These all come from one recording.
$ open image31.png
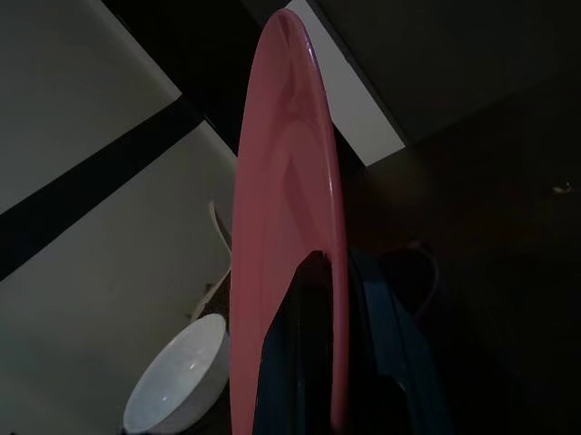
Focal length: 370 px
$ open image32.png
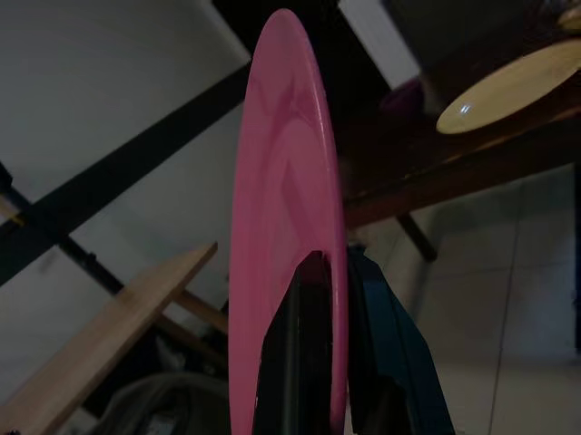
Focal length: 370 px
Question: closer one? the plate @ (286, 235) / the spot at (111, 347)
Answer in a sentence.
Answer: In this photo, of the plate @ (286, 235) and the spot at (111, 347), the one closer to the camera is the plate @ (286, 235).

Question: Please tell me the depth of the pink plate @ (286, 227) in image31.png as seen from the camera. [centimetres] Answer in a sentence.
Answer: Seen from the camera, the pink plate @ (286, 227) in image31.png lies at a depth of 16.3 cm.

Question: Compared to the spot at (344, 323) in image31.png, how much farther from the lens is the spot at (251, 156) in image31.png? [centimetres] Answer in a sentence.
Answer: Relative to the camera, the spot at (251, 156) in image31.png is deeper than the spot at (344, 323) in image31.png by 13.0 cm.

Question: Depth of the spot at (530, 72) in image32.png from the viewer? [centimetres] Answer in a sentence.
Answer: By my estimate, the spot at (530, 72) in image32.png is 51.2 cm from the camera.

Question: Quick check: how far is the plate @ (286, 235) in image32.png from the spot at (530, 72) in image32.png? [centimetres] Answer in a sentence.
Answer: Measured in 3D, the distance from the plate @ (286, 235) in image32.png to the spot at (530, 72) in image32.png is 53.0 cm.

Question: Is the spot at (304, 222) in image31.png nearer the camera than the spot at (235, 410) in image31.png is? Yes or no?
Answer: yes

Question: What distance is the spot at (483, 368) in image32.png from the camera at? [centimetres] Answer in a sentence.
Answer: The camera sees the spot at (483, 368) in image32.png at a depth of 90.6 cm.

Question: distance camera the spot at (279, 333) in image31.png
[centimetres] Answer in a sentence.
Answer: The photo places the spot at (279, 333) in image31.png at a depth of 7.4 cm.

